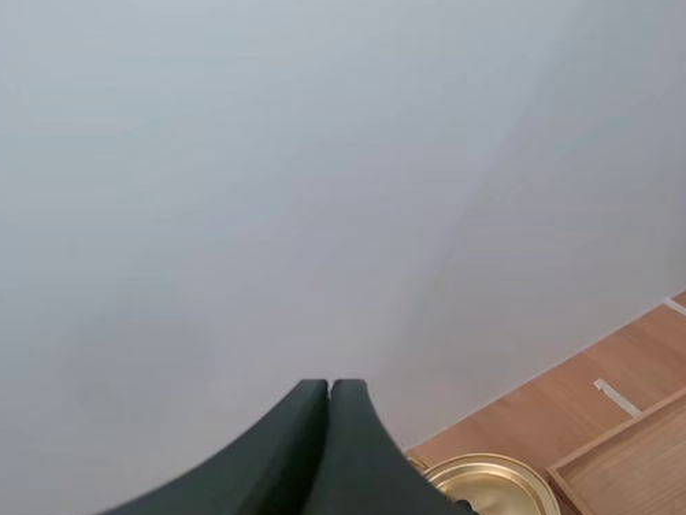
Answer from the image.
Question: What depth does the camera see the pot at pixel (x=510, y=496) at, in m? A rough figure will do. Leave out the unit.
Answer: 0.49

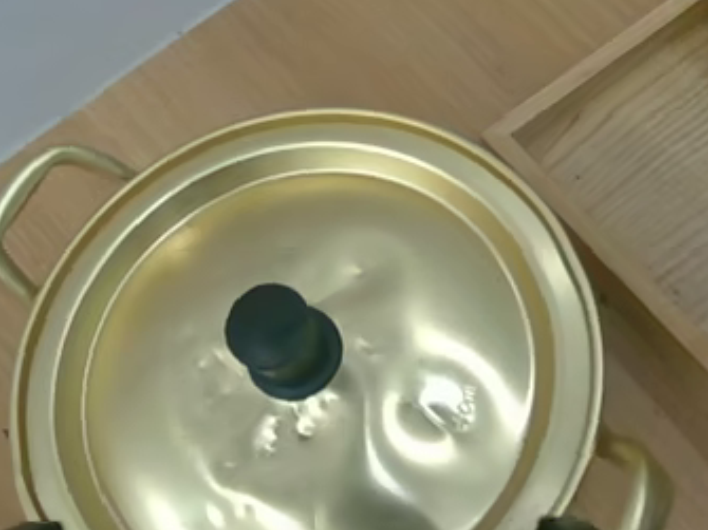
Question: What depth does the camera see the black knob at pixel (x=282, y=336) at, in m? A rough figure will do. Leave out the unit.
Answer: 0.21

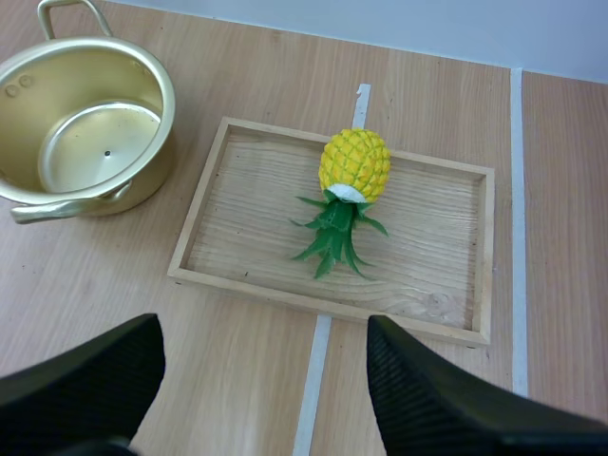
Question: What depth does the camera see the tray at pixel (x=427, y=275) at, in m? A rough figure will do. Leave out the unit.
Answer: 0.32

